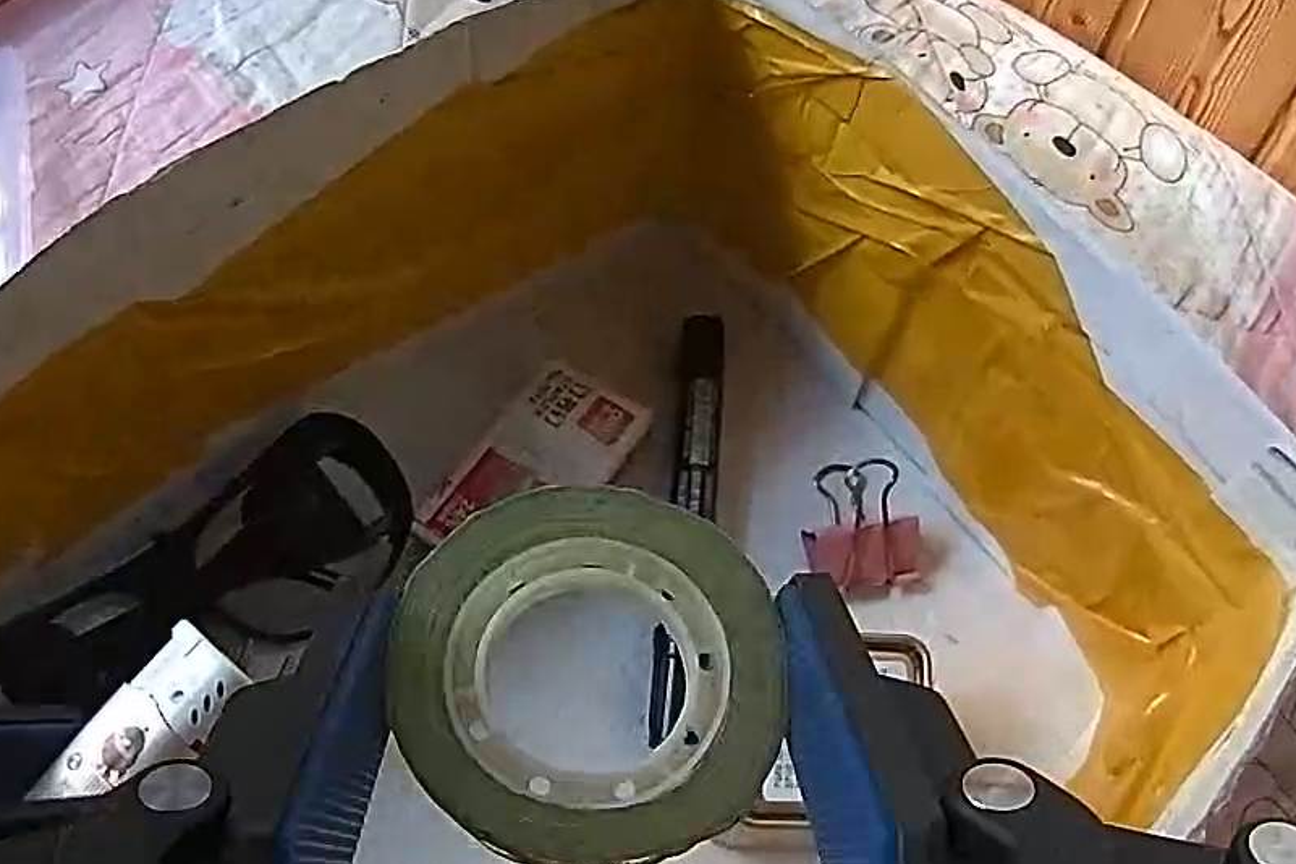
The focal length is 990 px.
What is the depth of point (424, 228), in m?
0.256
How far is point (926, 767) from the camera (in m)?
0.080
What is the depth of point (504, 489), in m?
0.264
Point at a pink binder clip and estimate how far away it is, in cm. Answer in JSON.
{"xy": [868, 554], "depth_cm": 26.3}
